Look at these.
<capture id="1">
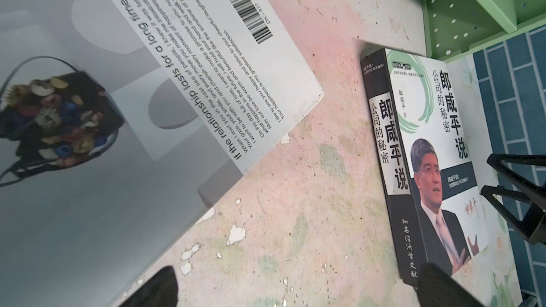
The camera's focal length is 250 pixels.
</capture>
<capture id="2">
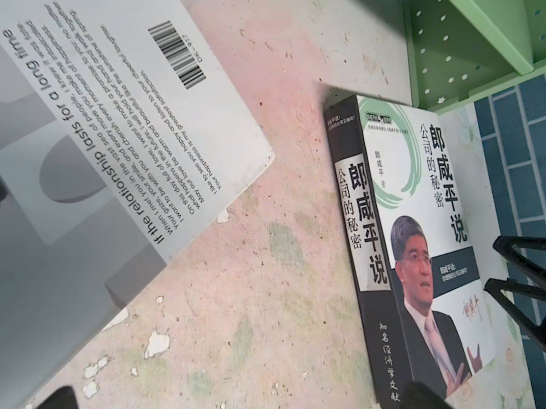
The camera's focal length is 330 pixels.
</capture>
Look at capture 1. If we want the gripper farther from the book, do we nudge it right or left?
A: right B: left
A
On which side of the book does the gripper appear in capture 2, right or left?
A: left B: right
B
